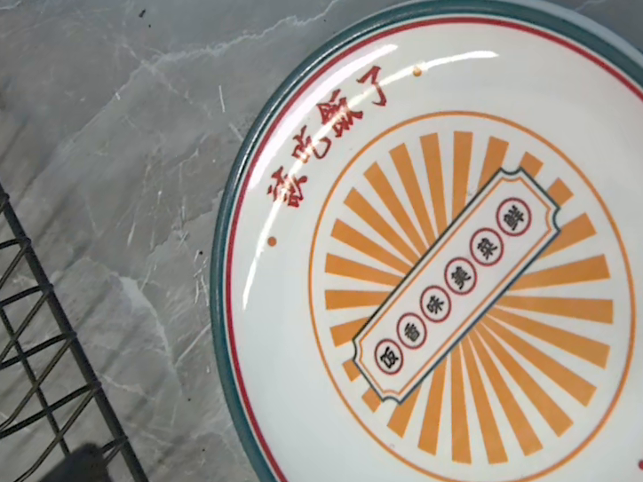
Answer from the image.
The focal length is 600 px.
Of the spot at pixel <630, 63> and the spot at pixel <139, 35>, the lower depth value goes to the spot at pixel <630, 63>.
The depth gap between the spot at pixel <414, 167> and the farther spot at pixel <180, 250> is 11 cm.
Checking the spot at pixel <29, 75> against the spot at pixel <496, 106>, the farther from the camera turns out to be the spot at pixel <29, 75>.
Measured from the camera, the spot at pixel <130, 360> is 33 cm away.
